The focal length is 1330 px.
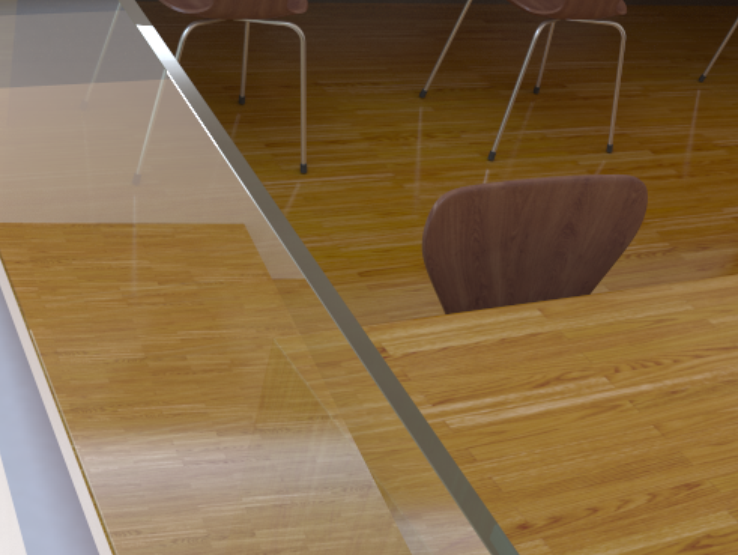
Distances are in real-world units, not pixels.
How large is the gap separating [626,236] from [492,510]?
2.33 ft

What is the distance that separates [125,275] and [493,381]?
0.61m

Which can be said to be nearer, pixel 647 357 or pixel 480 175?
pixel 647 357

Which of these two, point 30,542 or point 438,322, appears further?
point 30,542

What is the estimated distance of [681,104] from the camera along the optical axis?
4.15 metres

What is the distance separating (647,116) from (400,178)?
3.46 feet

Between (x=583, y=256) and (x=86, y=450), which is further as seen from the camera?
(x=86, y=450)

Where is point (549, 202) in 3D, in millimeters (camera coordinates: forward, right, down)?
(1878, 254, -106)

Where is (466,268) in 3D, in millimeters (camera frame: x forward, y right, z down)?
(1844, 135, -13)

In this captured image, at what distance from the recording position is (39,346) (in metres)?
2.39

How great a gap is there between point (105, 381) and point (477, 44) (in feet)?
8.08

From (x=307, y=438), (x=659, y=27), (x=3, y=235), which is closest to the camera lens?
(x=307, y=438)

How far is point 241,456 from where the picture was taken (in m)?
1.55

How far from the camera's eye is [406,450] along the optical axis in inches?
46.9

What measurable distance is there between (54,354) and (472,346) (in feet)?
3.10

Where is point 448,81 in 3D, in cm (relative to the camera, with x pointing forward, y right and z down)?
(389, 23, -57)

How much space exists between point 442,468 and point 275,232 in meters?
0.38

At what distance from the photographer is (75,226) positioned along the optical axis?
2.13m

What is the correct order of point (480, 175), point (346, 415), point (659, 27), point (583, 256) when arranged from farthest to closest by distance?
point (659, 27), point (480, 175), point (583, 256), point (346, 415)

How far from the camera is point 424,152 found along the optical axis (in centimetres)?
346

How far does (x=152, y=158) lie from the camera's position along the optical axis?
1774 millimetres

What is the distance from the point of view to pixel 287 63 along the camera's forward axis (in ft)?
12.3

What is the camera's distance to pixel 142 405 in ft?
6.15
